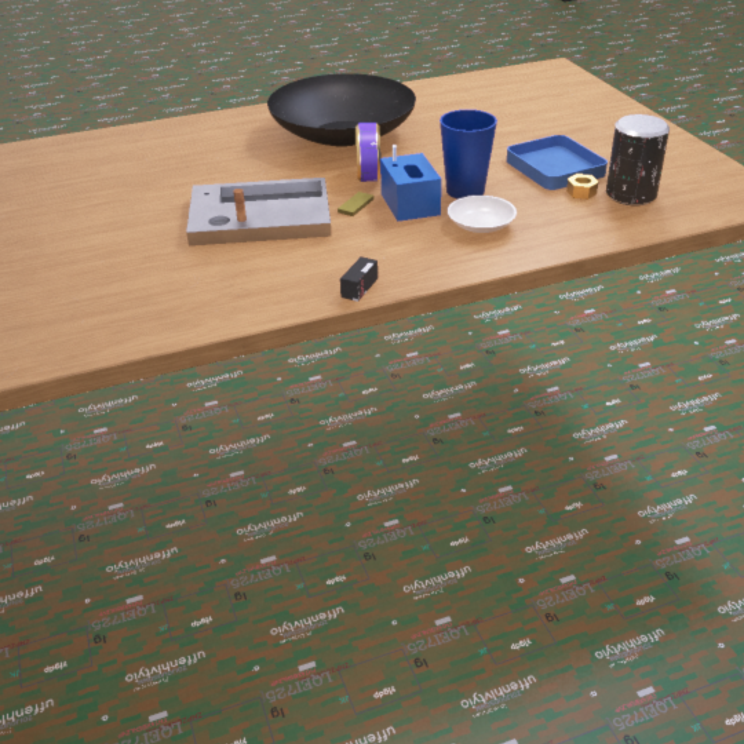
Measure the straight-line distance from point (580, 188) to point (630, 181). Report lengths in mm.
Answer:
about 72 mm
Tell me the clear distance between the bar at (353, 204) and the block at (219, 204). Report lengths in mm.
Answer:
about 13 mm
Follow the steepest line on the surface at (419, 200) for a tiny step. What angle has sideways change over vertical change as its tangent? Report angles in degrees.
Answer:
about 0°
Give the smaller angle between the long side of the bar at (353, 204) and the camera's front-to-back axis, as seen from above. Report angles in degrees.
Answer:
about 31°
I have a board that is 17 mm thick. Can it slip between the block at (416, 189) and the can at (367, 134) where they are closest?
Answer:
no
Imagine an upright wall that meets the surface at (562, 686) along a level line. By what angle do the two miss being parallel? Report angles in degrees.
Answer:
about 90°
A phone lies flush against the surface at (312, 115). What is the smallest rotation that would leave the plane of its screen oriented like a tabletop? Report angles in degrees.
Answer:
about 30°
